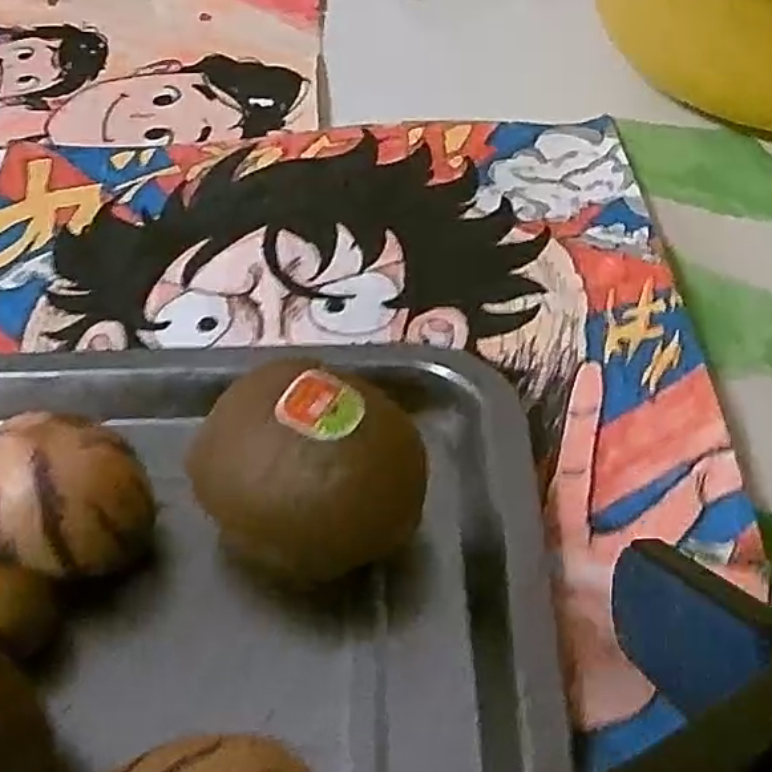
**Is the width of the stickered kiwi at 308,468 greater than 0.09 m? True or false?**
false

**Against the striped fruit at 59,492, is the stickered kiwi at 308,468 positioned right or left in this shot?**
right

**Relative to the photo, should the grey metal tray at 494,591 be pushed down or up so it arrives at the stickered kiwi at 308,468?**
up

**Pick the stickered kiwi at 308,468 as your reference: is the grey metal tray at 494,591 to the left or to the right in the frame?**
right

